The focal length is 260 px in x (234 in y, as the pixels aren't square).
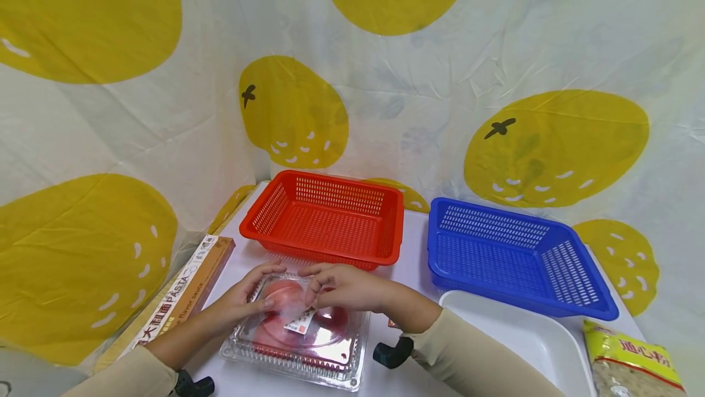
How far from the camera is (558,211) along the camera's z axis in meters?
0.658

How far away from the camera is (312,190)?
763mm

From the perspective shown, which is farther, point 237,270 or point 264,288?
point 237,270

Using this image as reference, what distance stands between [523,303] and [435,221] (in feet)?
0.796

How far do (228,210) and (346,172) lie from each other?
1.132 ft

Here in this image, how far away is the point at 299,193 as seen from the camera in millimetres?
760

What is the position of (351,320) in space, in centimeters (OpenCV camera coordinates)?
(0.8, 22.6, 42.9)

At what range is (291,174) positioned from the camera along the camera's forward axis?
738 millimetres

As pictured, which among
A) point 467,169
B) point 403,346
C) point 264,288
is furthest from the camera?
point 467,169

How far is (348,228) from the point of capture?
715mm

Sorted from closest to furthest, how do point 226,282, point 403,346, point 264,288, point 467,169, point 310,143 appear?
point 403,346 < point 264,288 < point 226,282 < point 467,169 < point 310,143

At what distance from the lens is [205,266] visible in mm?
559

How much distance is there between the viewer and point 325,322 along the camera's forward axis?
0.438m

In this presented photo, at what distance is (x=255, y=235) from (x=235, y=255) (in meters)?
0.129

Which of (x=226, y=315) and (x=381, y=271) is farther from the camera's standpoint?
(x=381, y=271)

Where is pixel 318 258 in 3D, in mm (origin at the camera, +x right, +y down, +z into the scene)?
(-67, 163, 619)

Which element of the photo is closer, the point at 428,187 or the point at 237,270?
the point at 237,270

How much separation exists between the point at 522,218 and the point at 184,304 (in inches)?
31.83

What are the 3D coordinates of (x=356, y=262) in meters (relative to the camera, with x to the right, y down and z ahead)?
(0.022, 0.160, 0.572)

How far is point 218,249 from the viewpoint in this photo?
1.960 feet

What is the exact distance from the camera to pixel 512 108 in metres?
0.524

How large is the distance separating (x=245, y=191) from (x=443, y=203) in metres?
0.573

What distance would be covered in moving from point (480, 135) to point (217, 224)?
0.687 m
